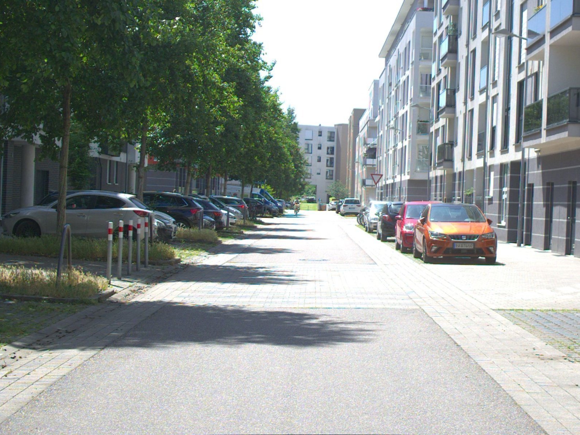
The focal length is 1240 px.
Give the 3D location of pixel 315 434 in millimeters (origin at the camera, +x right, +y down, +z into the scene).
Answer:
(163, 1390, 8028)

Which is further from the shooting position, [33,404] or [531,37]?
[531,37]

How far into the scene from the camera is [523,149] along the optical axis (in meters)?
46.1

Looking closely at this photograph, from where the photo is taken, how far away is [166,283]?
71.8ft

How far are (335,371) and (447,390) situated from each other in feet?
4.41

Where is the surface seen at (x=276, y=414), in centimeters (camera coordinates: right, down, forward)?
(-9, 139, 880)

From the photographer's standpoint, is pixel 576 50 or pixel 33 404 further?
pixel 576 50

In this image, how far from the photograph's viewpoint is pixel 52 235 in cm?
2775

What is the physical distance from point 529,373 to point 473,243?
724 inches

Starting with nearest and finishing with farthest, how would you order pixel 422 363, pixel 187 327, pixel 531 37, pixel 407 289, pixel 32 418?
1. pixel 32 418
2. pixel 422 363
3. pixel 187 327
4. pixel 407 289
5. pixel 531 37

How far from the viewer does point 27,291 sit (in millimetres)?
17603

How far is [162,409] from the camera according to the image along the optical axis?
29.3 feet

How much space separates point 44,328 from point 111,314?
2.38 meters

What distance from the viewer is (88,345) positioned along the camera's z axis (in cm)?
1260

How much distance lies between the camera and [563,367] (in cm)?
1137

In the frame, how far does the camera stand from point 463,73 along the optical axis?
68358 millimetres

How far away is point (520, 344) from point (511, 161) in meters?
36.3

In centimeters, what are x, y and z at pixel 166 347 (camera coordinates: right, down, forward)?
(-122, 128, 1229)

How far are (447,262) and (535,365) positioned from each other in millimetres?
18032

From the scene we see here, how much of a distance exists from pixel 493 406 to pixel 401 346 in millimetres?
3784

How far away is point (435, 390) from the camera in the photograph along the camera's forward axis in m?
9.88

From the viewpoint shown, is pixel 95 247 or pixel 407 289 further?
pixel 95 247

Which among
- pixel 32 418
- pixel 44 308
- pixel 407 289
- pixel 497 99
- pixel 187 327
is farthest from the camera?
pixel 497 99
